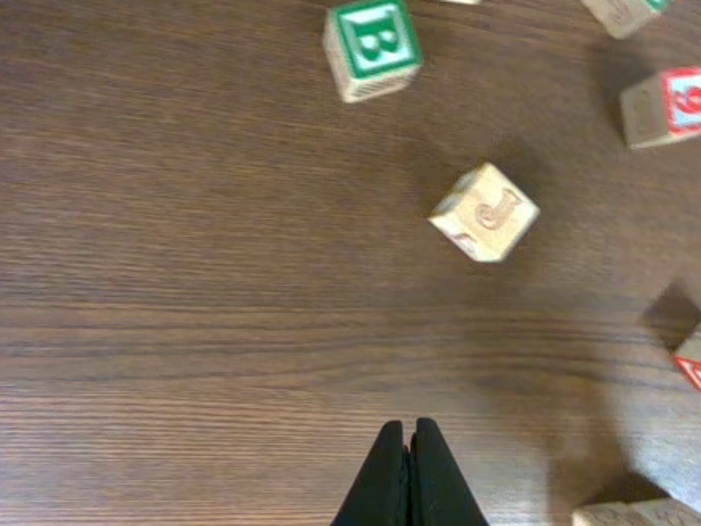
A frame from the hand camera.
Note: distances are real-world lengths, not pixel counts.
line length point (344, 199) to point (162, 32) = 102 millimeters
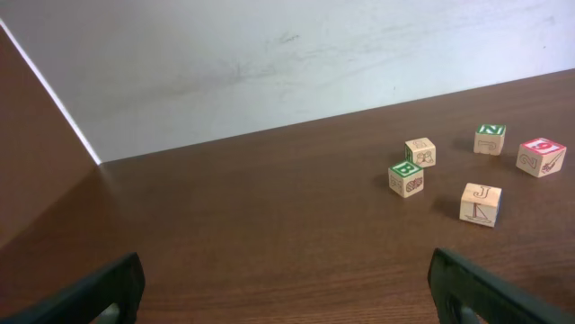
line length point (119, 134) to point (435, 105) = 684 millimeters
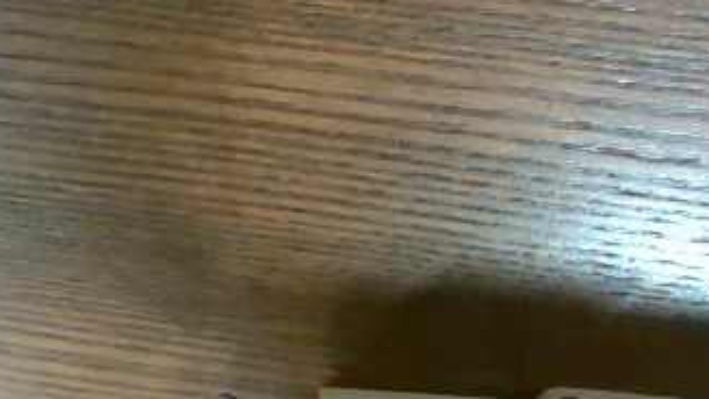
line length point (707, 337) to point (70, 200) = 94 millimeters
